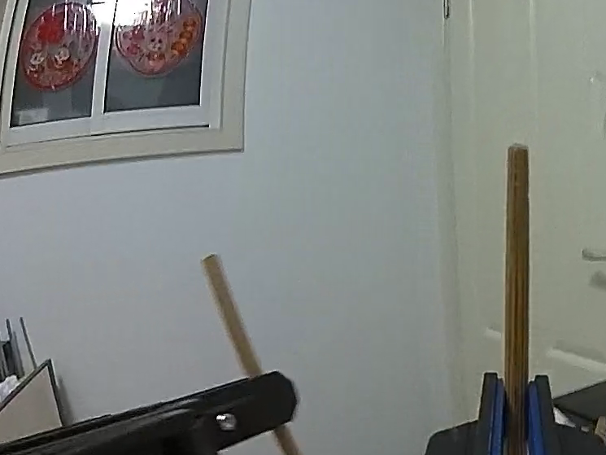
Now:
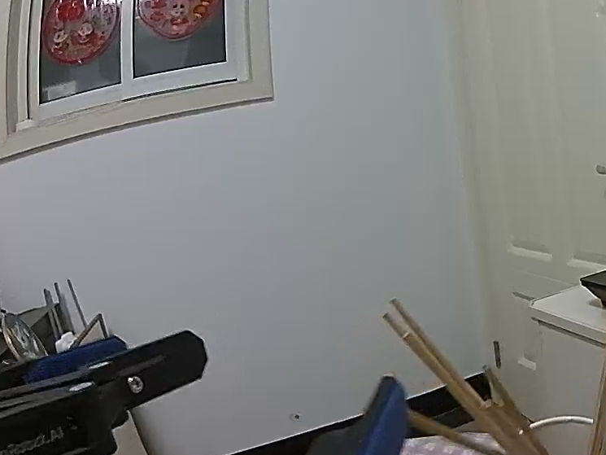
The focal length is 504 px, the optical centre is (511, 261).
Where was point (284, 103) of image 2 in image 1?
[254, 157]
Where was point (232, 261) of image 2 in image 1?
[189, 321]
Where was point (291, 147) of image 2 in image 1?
[258, 205]
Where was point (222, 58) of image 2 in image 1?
[195, 101]
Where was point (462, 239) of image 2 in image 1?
[436, 316]
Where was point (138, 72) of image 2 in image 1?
[110, 106]
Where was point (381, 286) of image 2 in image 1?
[346, 361]
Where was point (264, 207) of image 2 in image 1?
[226, 266]
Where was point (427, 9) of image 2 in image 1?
[414, 66]
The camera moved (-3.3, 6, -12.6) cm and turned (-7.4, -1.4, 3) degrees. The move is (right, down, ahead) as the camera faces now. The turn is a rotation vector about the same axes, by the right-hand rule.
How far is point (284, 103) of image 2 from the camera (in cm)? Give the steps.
Same point in image 1: (254, 157)
Lens distortion: too large to triangulate
Depth ≈ 148.5 cm
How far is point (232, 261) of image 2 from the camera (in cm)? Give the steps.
Same point in image 1: (189, 321)
Lens distortion: too large to triangulate
Depth ≈ 146.0 cm
